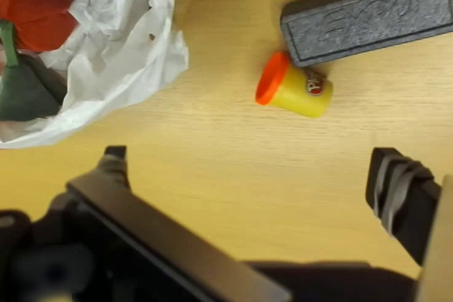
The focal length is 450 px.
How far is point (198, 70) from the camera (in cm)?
47.1
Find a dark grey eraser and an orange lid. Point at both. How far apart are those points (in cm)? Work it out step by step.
Dark grey eraser: pixel (374, 16), depth ≈ 34.9 cm
Orange lid: pixel (272, 79), depth ≈ 39.2 cm
Gap in the image plane ≈ 8.3 cm
Depth gap = 39.2 − 34.9 = 4.3 cm
Total distance = √(gap in the image plane² + depth gap²) = √(8.3² + 4.3²) = 9.3 cm
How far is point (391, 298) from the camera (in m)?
0.086
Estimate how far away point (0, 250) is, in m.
0.095
